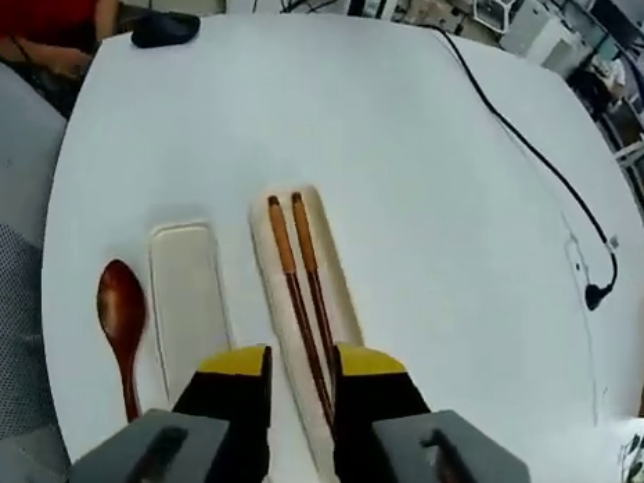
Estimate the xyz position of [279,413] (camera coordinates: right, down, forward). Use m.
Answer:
(-0.026, 0.119, 0.176)

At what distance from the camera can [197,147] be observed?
0.236 m

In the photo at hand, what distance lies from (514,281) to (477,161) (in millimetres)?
146

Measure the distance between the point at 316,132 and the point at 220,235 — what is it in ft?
0.448

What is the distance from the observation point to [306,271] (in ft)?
0.687

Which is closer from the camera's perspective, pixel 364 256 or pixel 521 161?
pixel 364 256

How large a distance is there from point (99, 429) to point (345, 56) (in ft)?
1.566

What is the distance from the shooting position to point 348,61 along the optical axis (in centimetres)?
32.7

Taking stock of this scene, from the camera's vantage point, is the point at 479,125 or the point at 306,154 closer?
the point at 306,154

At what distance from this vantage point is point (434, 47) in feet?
1.326

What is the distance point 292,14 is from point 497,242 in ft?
1.413

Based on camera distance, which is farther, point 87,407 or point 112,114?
point 112,114

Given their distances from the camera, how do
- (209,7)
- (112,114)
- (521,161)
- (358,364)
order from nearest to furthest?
(358,364) → (112,114) → (521,161) → (209,7)

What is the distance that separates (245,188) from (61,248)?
174mm

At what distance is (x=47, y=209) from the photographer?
19.2 cm

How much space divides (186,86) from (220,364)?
290 mm

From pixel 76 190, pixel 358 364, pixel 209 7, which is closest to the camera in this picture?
pixel 358 364

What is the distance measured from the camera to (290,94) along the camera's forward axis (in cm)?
28.1

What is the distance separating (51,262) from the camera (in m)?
0.168

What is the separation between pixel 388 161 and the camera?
274 mm

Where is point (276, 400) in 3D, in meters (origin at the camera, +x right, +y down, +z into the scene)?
(-0.029, 0.110, 0.179)

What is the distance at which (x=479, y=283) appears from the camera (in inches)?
9.77

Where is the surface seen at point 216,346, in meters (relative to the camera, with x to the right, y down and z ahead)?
(-0.070, 0.074, 0.184)
